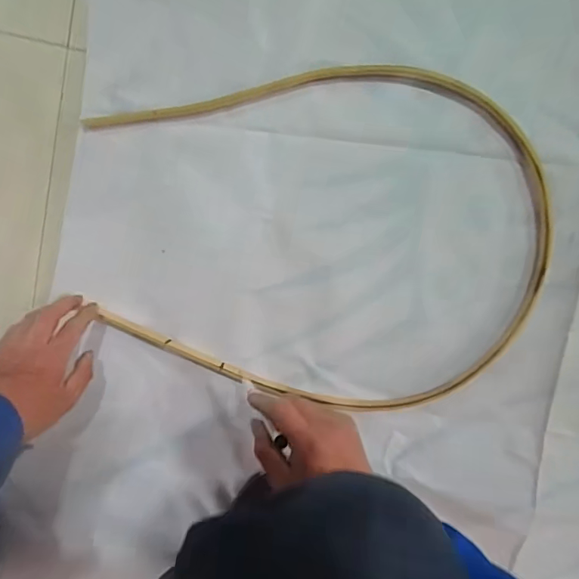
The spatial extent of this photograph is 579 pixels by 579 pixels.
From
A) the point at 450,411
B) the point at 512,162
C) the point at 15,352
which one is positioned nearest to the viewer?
the point at 15,352

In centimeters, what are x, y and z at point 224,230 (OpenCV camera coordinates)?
(-8.1, -7.2, 54.1)

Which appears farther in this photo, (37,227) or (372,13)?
(37,227)

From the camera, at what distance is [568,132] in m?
0.495

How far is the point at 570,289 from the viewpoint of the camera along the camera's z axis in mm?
502

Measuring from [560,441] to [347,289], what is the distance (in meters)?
0.332

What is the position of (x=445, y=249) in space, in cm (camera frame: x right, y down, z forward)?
(18.2, -4.6, 51.2)

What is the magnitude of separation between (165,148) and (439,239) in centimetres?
34.3

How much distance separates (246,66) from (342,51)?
0.116 meters

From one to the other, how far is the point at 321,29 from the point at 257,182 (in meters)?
0.188

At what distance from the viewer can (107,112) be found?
533 mm

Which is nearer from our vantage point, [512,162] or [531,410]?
[512,162]

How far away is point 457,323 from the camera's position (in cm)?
51.7

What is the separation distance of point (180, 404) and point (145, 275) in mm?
175

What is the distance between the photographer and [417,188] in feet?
1.663

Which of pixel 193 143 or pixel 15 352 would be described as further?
pixel 193 143

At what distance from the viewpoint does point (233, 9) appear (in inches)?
19.99

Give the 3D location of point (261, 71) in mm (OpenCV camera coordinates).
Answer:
(-34, -265, 532)

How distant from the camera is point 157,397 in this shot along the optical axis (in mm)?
581

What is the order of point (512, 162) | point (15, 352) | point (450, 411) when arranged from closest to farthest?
point (15, 352), point (512, 162), point (450, 411)

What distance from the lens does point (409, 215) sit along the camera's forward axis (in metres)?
0.516

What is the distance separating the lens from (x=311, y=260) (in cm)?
54.4

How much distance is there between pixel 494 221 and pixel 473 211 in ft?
0.087
